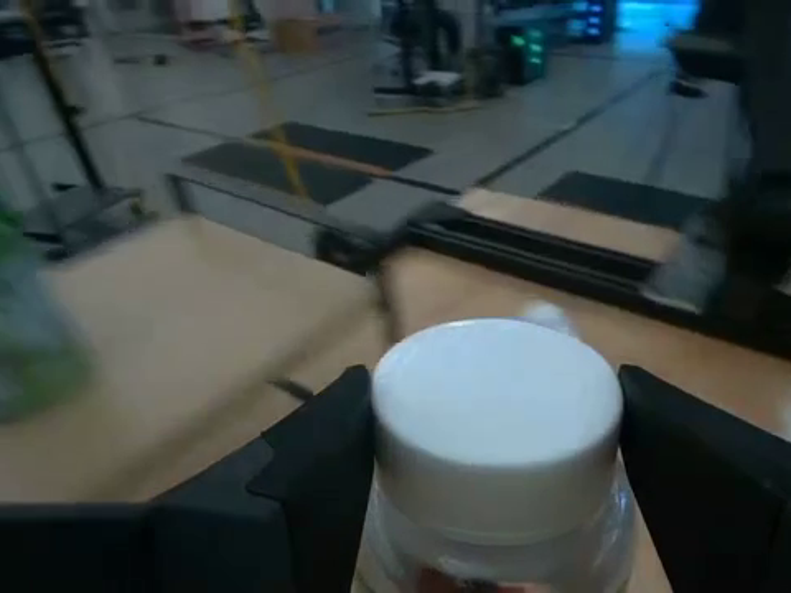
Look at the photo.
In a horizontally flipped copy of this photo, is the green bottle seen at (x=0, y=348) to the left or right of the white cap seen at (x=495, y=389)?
right

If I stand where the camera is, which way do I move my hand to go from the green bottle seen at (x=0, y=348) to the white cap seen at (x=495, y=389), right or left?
right

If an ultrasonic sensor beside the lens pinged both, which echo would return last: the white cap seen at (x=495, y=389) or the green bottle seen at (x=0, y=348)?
the green bottle

